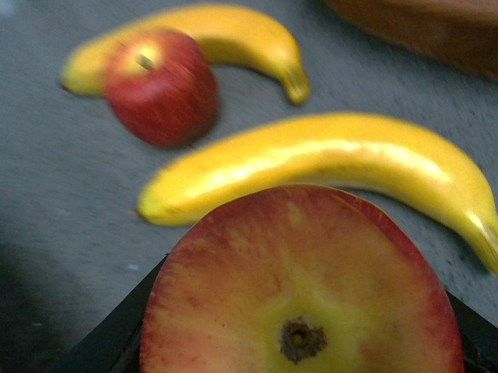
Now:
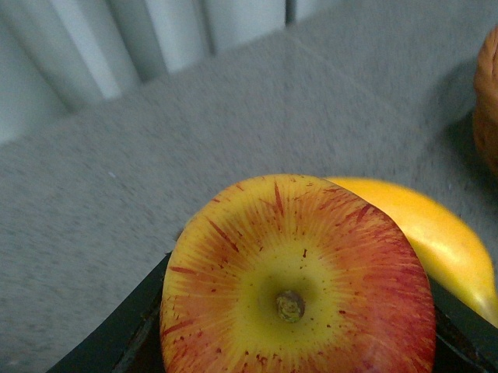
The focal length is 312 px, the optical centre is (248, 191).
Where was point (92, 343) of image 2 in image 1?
on the gripper
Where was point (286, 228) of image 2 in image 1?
moved
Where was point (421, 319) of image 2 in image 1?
on the gripper
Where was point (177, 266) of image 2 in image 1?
on the gripper
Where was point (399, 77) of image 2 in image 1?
out of view
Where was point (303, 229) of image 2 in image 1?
moved
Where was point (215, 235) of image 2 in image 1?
moved
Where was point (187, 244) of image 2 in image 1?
moved
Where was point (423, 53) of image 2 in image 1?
out of view
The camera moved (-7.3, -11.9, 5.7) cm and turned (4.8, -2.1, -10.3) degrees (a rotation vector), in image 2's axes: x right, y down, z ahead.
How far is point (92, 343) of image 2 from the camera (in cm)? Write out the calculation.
Match in image 1: it moves with the camera, so can't triangulate
Estimated depth ~ 6.1 cm
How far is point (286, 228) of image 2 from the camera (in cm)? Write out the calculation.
Match in image 1: it moved, so can't triangulate
Estimated depth ~ 7.0 cm
